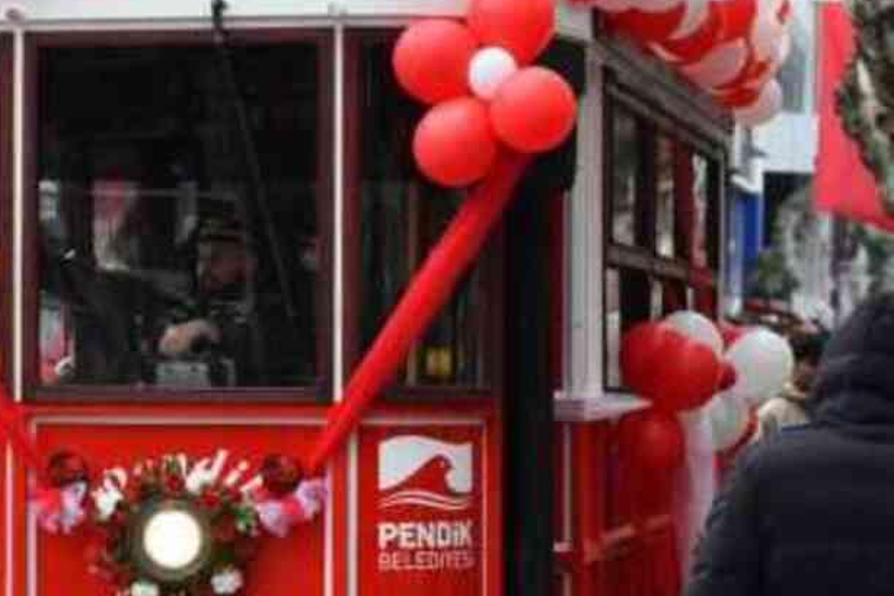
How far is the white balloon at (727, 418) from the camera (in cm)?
2039.7
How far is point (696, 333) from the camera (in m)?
18.810
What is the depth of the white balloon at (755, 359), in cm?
2136.1
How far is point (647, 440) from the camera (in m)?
18.391
